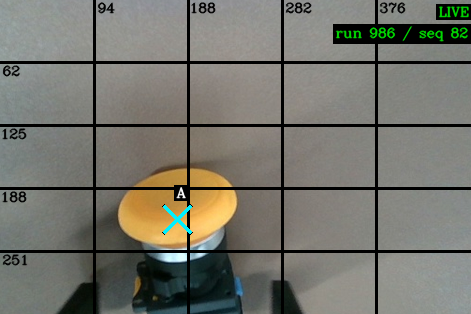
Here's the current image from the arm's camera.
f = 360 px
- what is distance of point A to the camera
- 11.3 centimeters
